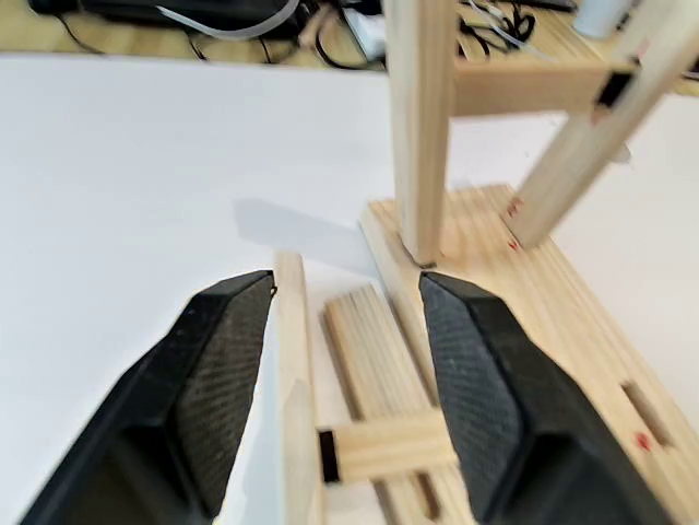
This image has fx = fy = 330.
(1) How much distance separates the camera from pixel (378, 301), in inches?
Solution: 8.6in
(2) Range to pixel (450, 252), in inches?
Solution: 9.4in
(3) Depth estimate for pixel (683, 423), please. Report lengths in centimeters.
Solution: 19.3cm
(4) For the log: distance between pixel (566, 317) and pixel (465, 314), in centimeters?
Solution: 19.6cm
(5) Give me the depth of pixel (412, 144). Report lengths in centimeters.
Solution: 15.9cm
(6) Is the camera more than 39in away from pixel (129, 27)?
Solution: no
